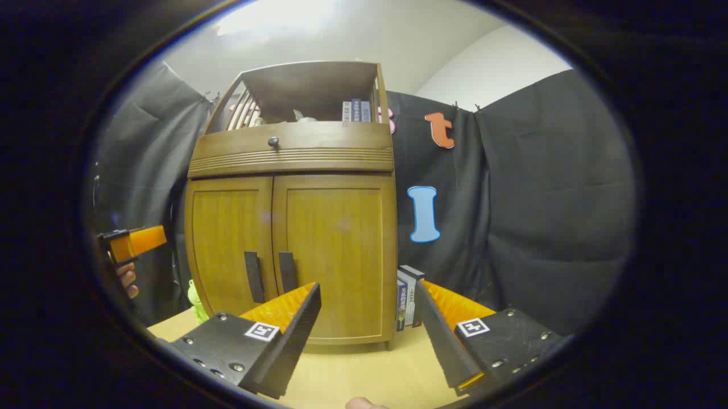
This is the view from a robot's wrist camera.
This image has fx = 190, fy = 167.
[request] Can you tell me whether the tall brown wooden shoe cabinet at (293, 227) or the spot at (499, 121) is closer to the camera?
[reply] Pretty sure it's the tall brown wooden shoe cabinet at (293, 227).
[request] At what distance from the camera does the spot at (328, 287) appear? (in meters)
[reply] I'd estimate 0.379 meters.
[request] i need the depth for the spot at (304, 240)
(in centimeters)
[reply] Around 37.8 centimeters.
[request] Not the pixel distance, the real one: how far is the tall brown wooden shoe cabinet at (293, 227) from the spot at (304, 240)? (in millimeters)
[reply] Around 41 millimeters, point to point.
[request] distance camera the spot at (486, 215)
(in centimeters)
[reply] About 90.9 centimeters from the camera.
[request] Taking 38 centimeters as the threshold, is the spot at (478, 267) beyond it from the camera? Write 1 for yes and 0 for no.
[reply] 1
